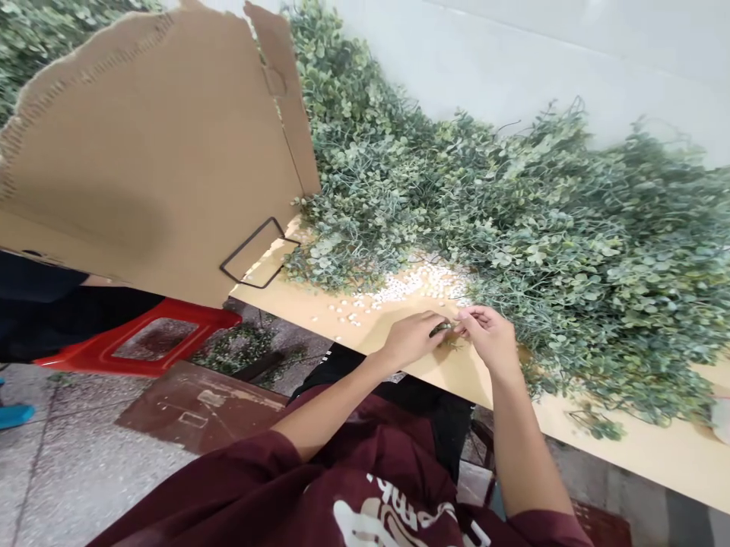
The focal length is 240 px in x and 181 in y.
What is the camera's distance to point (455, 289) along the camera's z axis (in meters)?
0.48

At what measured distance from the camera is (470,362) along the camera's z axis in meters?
0.41

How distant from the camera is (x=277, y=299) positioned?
45.6 centimetres

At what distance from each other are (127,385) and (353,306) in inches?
50.14

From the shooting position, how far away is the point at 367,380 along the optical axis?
0.34 m

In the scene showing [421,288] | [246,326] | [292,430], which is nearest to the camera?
[292,430]

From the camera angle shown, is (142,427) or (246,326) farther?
(246,326)

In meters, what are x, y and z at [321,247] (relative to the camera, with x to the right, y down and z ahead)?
(-0.065, -0.053, 0.381)

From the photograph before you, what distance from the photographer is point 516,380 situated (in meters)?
0.31

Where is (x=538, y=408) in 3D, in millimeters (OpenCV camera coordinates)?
(292, 300, 376)

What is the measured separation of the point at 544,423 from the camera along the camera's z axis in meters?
0.37

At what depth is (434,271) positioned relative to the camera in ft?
1.63

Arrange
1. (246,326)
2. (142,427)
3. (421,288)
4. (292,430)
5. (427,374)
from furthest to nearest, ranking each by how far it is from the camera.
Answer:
(246,326) > (142,427) > (421,288) > (427,374) > (292,430)

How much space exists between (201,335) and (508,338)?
111.1 cm

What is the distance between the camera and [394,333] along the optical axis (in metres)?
0.38

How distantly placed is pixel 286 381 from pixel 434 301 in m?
0.94

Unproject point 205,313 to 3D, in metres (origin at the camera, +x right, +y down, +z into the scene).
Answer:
(-0.585, 0.197, 0.954)

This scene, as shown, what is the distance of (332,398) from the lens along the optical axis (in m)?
0.34

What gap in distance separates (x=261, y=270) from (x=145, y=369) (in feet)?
2.35

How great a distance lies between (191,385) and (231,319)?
622mm

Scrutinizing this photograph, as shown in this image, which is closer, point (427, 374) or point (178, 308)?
point (427, 374)

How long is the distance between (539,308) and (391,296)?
0.26 metres

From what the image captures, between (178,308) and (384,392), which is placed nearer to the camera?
(384,392)
